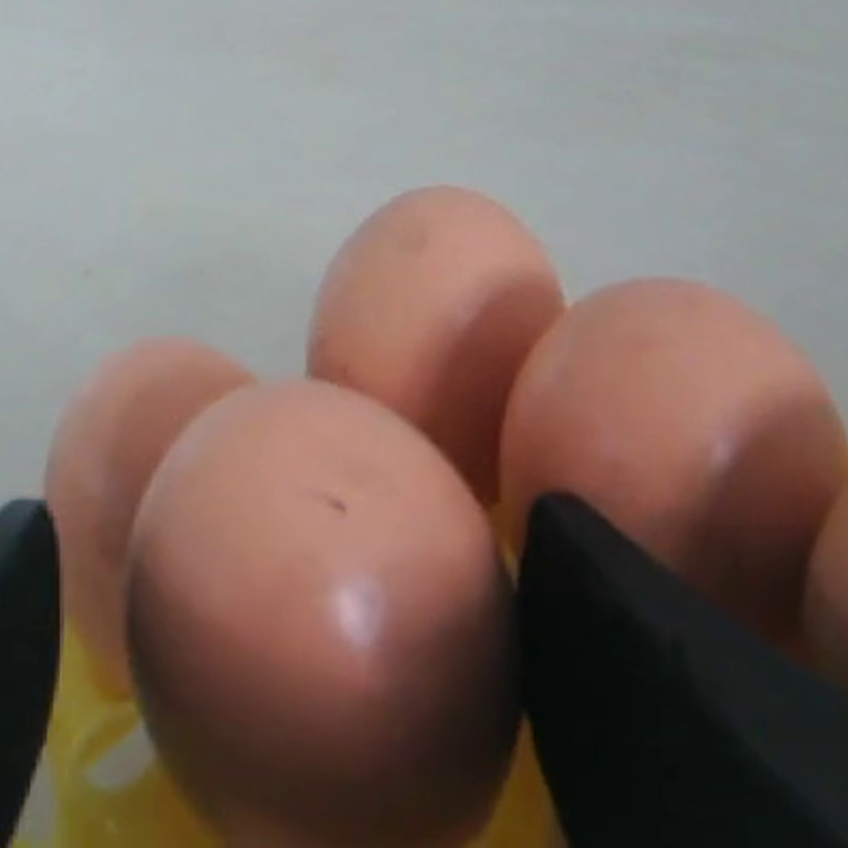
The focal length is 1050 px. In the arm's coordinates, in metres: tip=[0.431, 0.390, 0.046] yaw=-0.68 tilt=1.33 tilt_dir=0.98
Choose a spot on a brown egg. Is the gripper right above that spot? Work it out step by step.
Brown egg: at (319, 590)
Spot straight below the gripper: (295, 571)
Gap right in the picture ≈ 0.007 m
Gap up in the picture ≈ -0.015 m
Picture right, in the arm's axes = (cos(yaw), sin(yaw)) = (cos(-0.68), sin(-0.68)) = (0.778, -0.629)
Picture up, in the arm's axes = (-sin(yaw), cos(yaw)) = (0.629, 0.778)
Move = gap right × picture right + gap up × picture up = 0.007 × (0.778, -0.629) + (-0.015) × (0.629, 0.778) = (-0.004, -0.016) m
Target = tip + move = (0.431, 0.390) + (-0.004, -0.016) = (0.427, 0.374) m
Distance to move = √((-0.004)² + (-0.016)²) = 0.016 m
Lined up (within 0.02 m)? 0.016 < 0.02, so yes
